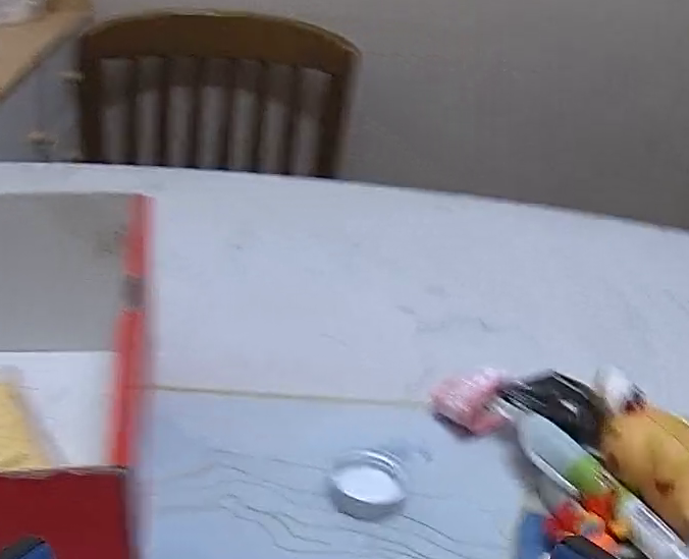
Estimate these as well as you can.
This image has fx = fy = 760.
Between the spot at column 252, row 255 and the spot at column 634, row 70, how much farther out is the latter?
1. 755 millimetres
2. 362 millimetres
-> 1
Need depth of the spot at column 50, row 351 from the camera.
1. 224 millimetres
2. 444 millimetres
3. 882 millimetres
4. 1753 millimetres
-> 2
Depth-wise, which is further back, the spot at column 512, row 433 or the spot at column 438, row 238?
1. the spot at column 512, row 433
2. the spot at column 438, row 238
-> 2
Work out which of the spot at column 385, row 154 and the spot at column 621, row 316 is closer to the camera.
1. the spot at column 621, row 316
2. the spot at column 385, row 154
-> 1
how far is it the spot at column 438, row 238 to the spot at column 252, row 255
1. 1421 millimetres
2. 162 millimetres
3. 334 millimetres
4. 689 millimetres
-> 2
Can you estimate how far the spot at column 634, row 70 is from the spot at column 385, row 154?
1. 337 millimetres
2. 502 millimetres
3. 748 millimetres
4. 1115 millimetres
-> 2
